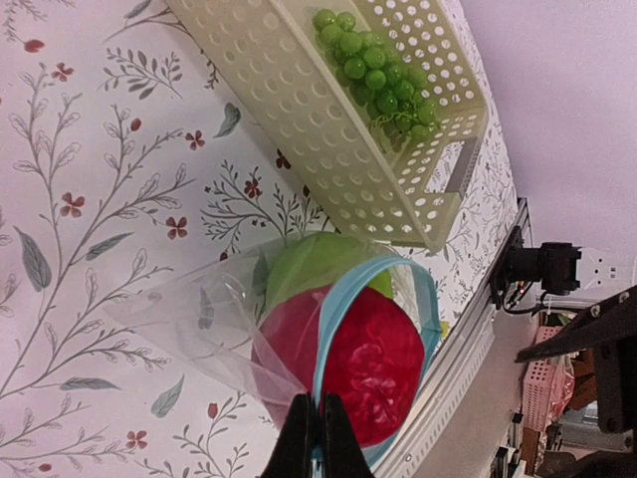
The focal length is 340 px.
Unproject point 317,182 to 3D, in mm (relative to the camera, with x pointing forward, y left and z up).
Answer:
(234, -1, 36)

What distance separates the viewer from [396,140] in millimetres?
321

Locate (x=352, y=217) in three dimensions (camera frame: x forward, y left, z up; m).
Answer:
(0.241, -0.027, 0.012)

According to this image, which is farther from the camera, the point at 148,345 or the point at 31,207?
the point at 148,345

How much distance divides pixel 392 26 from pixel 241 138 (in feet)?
0.69

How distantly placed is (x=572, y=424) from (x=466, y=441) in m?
4.32

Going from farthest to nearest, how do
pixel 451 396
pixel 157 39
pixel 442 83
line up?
1. pixel 451 396
2. pixel 442 83
3. pixel 157 39

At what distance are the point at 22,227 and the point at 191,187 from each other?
0.332 feet

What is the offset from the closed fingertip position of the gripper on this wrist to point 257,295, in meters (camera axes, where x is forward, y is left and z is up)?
(0.112, 0.036, 0.014)

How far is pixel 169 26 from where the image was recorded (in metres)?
0.18

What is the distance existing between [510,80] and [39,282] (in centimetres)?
77.3

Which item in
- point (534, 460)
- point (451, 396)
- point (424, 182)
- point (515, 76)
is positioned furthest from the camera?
point (534, 460)

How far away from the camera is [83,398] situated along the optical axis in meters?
0.14

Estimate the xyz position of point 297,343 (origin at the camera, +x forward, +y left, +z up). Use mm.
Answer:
(102, 6, -34)

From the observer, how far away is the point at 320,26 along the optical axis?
0.824 feet

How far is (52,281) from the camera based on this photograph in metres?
0.14

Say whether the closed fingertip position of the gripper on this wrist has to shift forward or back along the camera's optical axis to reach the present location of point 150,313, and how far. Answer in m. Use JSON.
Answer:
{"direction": "forward", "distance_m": 0.079}

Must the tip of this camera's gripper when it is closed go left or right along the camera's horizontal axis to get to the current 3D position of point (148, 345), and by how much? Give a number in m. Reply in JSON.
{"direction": "left", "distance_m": 0.095}

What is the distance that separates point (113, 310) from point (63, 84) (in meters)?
0.13

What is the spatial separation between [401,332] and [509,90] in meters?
0.68

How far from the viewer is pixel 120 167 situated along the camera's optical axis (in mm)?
163

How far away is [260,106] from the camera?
0.20 m

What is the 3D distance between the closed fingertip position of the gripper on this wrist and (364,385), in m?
0.02

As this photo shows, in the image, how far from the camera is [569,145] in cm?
55.5

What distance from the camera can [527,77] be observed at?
0.54 metres

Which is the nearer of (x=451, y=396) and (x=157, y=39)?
(x=157, y=39)
